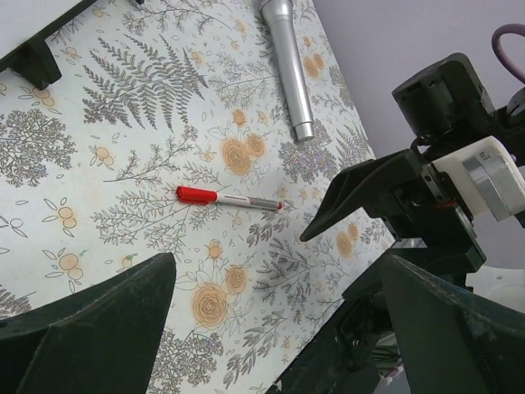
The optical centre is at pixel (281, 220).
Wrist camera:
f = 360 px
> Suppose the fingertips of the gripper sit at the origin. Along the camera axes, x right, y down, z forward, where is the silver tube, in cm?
[0.7, -26.2, 34.9]
